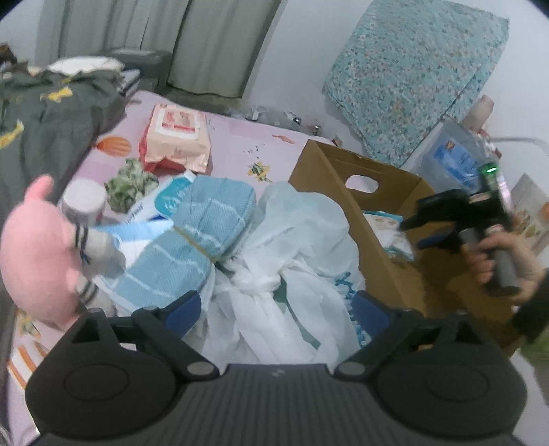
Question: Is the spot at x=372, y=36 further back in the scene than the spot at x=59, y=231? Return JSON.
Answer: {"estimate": true}

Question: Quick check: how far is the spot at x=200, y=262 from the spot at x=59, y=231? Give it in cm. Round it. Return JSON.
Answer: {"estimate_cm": 12}

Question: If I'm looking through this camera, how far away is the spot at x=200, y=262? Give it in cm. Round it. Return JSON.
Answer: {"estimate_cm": 18}

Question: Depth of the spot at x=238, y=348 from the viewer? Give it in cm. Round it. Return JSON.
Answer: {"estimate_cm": 17}

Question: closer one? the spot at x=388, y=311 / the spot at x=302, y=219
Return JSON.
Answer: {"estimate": "spot at x=388, y=311"}

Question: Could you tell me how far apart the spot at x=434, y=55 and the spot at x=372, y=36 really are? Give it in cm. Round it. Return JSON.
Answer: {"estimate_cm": 63}

